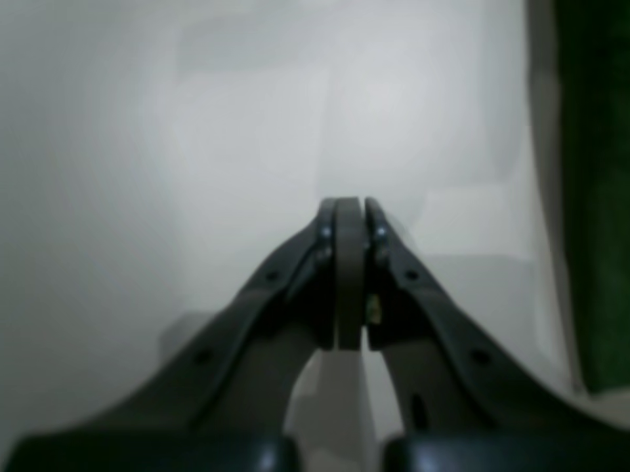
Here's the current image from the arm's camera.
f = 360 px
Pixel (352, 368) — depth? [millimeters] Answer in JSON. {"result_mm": 137}
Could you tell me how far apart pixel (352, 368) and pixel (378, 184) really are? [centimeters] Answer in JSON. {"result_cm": 7.1}
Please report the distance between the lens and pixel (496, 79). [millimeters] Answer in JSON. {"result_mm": 127}
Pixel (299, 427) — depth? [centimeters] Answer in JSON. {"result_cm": 14.0}
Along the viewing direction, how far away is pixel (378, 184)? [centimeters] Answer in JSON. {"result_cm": 13.2}
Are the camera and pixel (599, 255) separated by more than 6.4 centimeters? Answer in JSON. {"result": true}
